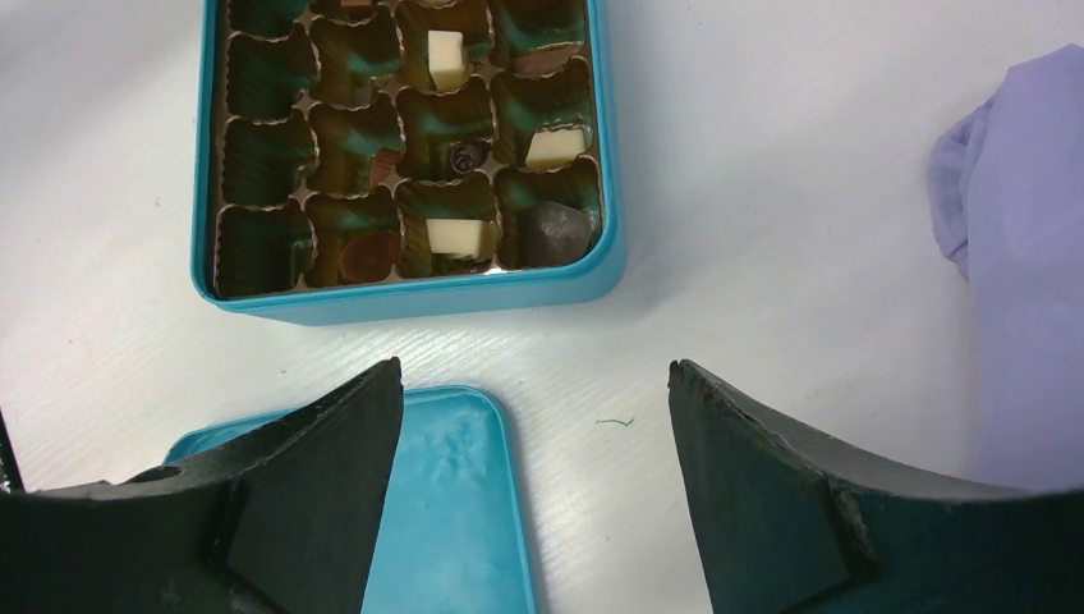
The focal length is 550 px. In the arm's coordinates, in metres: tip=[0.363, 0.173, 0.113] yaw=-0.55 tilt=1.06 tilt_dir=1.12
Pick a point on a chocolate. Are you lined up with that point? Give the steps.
Chocolate: at (367, 261)
Where the gripper would land if lowered straight down: (579, 383)
Error right in the image: about -0.094 m
Error up in the image: about 0.055 m
Image right, in the arm's axes = (cos(yaw), sin(yaw)) = (cos(-0.55), sin(-0.55)) = (0.853, -0.523)
Image up, in the arm's axes = (-sin(yaw), cos(yaw)) = (0.523, 0.853)
Move = error right * image right + error up * image up = -0.094 * (0.853, -0.523) + 0.055 * (0.523, 0.853) = (-0.051, 0.096) m
New position = tip + move = (0.363, 0.173) + (-0.051, 0.096) = (0.312, 0.269) m
Length of the move = sqrt((-0.051)^2 + 0.096^2) = 0.109 m
Lined up (within 0.02 m)? 0.109 >= 0.02, so no
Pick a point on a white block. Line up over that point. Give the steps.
White block: at (559, 146)
Where the gripper would land if lowered straight down: (579, 383)
Error right in the image: about -0.003 m
Error up in the image: about 0.101 m
Image right, in the arm's axes = (cos(yaw), sin(yaw)) = (cos(-0.55), sin(-0.55)) = (0.853, -0.523)
Image up, in the arm's axes = (-sin(yaw), cos(yaw)) = (0.523, 0.853)
Move = error right * image right + error up * image up = -0.003 * (0.853, -0.523) + 0.101 * (0.523, 0.853) = (0.050, 0.088) m
New position = tip + move = (0.363, 0.173) + (0.050, 0.088) = (0.413, 0.261) m
Length of the move = sqrt(0.050^2 + 0.088^2) = 0.101 m
Lined up before the move (within 0.02 m)? 0.101 >= 0.02, so no
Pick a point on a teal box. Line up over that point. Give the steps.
Teal box: at (299, 120)
Where the gripper would land if lowered straight down: (579, 383)
Error right in the image: about -0.123 m
Error up in the image: about 0.120 m
Image right, in the arm's axes = (cos(yaw), sin(yaw)) = (cos(-0.55), sin(-0.55)) = (0.853, -0.523)
Image up, in the arm's axes = (-sin(yaw), cos(yaw)) = (0.523, 0.853)
Move = error right * image right + error up * image up = -0.123 * (0.853, -0.523) + 0.120 * (0.523, 0.853) = (-0.042, 0.167) m
New position = tip + move = (0.363, 0.173) + (-0.042, 0.167) = (0.321, 0.340) m
Length of the move = sqrt((-0.042)^2 + 0.167^2) = 0.172 m
Lined up before the move (within 0.02 m)? 0.172 >= 0.02, so no
